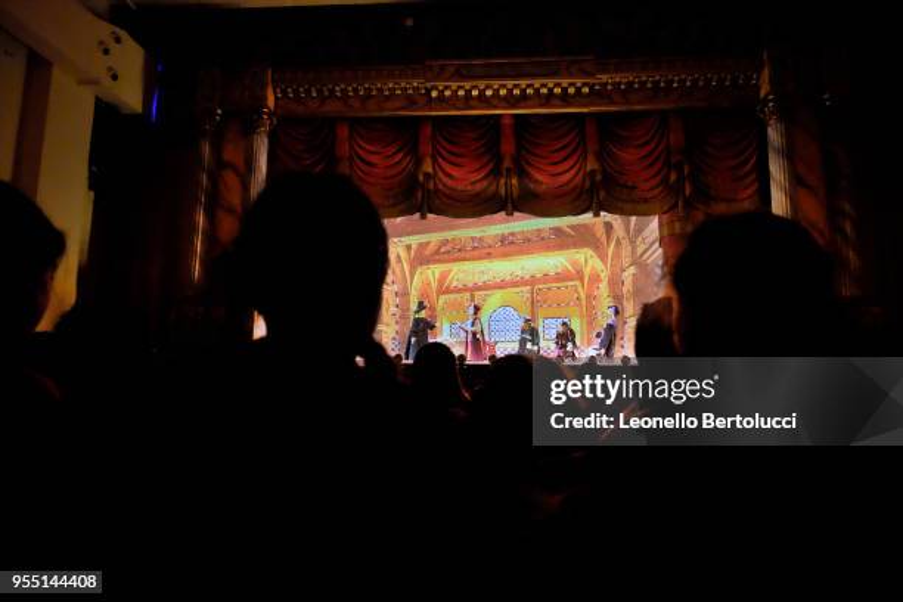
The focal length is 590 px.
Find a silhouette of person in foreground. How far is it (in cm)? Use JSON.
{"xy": [300, 381], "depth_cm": 82.1}
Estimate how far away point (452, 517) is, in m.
0.832
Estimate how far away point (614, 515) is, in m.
0.895
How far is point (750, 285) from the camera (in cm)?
91.1
